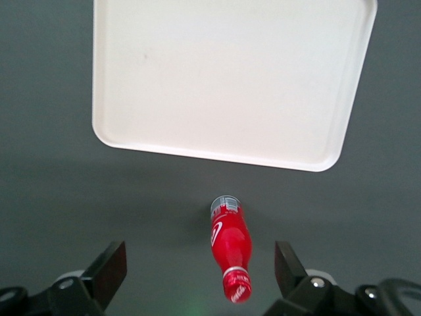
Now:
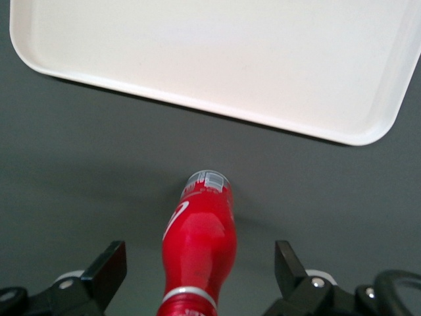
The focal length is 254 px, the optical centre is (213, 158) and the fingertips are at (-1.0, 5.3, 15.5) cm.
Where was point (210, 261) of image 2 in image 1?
[240, 254]
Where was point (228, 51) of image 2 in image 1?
[232, 121]
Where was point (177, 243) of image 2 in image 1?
[222, 247]
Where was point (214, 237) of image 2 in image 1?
[240, 241]
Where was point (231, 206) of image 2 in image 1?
[244, 219]
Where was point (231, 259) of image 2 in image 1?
[250, 252]
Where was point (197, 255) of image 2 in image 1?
[233, 252]
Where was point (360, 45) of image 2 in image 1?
[314, 110]
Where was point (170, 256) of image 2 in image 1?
[219, 255]
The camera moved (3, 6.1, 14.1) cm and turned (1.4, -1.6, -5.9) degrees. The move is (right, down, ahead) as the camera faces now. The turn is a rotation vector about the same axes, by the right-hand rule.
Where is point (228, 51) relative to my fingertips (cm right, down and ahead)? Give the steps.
Match in image 1: (232, 121)
Lens distortion: small
Corrected for the turn = (232, 121) rotated by (-1.4, 1.6, 5.9) degrees = (242, 130)
Parallax in y = 130 - 51 = 79 px
Pixels from centre = 130 - 158 = -28 px
Depth = (focal length * move down - pixels from centre * move ahead) / parallax = (254 * 6.1 - (-28) * 14.1) / 79 = (1549.4 - (-394.8)) / 79 = 1944.2 / 79 = 24.6 cm
Right of the camera = (x - centre x) * depth / focal length = (228 - 213) * 24.6 / 254 = 1.5 cm
Down from the camera = (y - centre y) * depth / focal length = (51 - 158) * 24.6 / 254 = -10.4 cm
From the fingertips = (right, down, depth) - fingertips = (1.5, -10.4, 24.6) - (-1.0, 5.3, 15.5) = (2.5, -15.7, 9.1) cm
Between the fingers? no
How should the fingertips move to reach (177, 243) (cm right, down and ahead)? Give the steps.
Match in image 1: (222, 247)
Lens distortion: small
Corrected for the turn = (222, 247) rotated by (-1.4, 1.6, 5.9) degrees = (220, 255)
Parallax in x = 220 - 177 = 43 px
Pixels from centre = 220 - 213 = 7 px
Depth = (focal length * move right - pixels from centre * move ahead) / parallax = (254 * 3 - 7 * 14.1) / 43 = (762 - 98.7) / 43 = 663.3 / 43 = 15.4 cm
Right of the camera = (x - centre x) * depth / focal length = (177 - 213) * 15.4 / 254 = -2.2 cm
Down from the camera = (y - centre y) * depth / focal length = (243 - 158) * 15.4 / 254 = 5.2 cm
From the fingertips = (right, down, depth) - fingertips = (-2.2, 5.2, 15.4) - (-1.0, 5.3, 15.5) = (-1.2, -0.1, -0.1) cm
Between the fingers? yes
